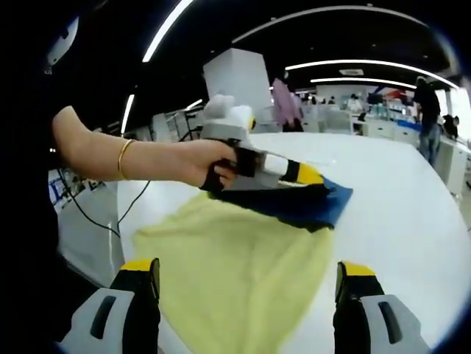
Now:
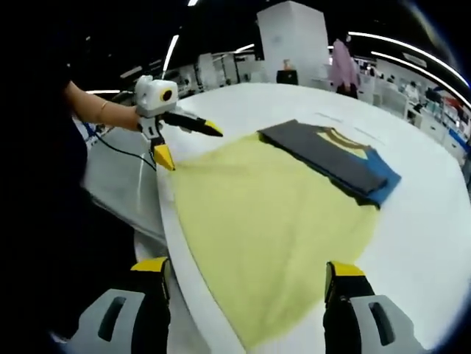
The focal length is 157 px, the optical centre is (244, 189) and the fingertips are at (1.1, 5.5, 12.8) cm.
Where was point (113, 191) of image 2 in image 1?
[85, 257]
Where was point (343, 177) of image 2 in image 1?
[291, 210]
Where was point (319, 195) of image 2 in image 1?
[269, 235]
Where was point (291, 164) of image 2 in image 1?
[239, 214]
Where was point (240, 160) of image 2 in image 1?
[193, 220]
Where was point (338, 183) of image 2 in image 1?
[287, 218]
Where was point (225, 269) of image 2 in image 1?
[194, 324]
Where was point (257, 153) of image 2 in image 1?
[207, 210]
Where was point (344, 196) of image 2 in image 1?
[295, 229]
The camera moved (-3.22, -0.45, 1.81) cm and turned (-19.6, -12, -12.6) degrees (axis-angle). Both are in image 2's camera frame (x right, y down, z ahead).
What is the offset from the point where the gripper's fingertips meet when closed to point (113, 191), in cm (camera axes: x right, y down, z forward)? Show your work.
Same point in image 1: (85, 257)
Lens distortion: too large to triangulate
Depth ≈ 18.5 cm
Right of the camera ≈ -20.9 cm
Down from the camera ≈ 0.2 cm
Offset = (right, down, depth) - fingertips = (-20.9, 0.2, 18.5) - (1.1, 5.5, 12.8) = (-22.0, -5.3, 5.7) cm
Is that point where the fingertips would close? no
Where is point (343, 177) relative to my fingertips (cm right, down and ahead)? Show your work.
Same point in image 1: (291, 210)
Lens distortion: too large to triangulate
Depth ≈ 22.2 cm
Right of the camera ≈ 16.4 cm
Down from the camera ≈ -2.1 cm
Offset = (right, down, depth) - fingertips = (16.4, -2.1, 22.2) - (1.1, 5.5, 12.8) = (15.3, -7.6, 9.4) cm
Is that point where the fingertips would close? no
